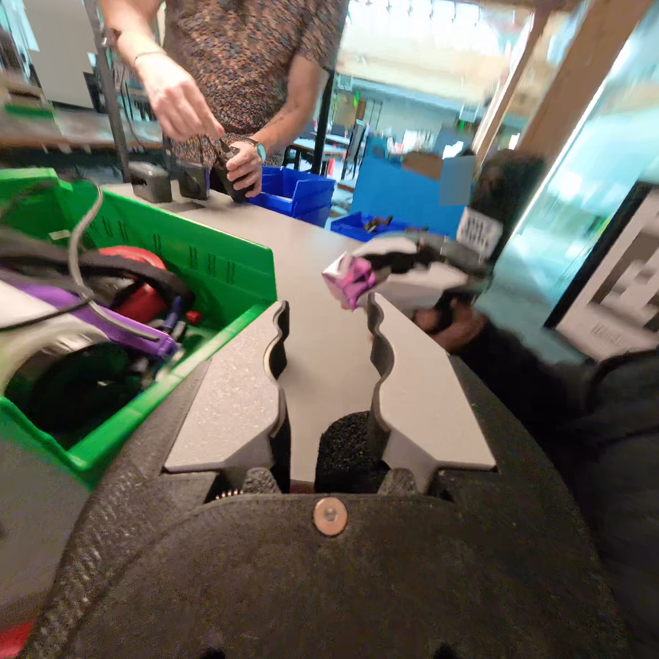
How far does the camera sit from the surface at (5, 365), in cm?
Depth: 15.5 centimetres.

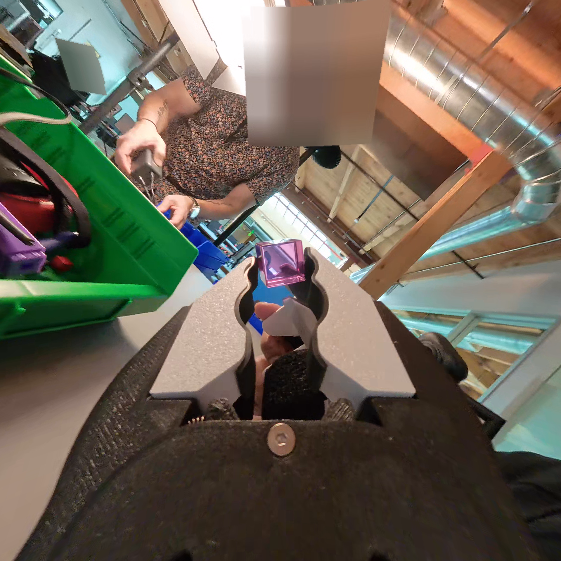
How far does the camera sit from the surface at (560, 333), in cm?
Depth: 174.4 centimetres.

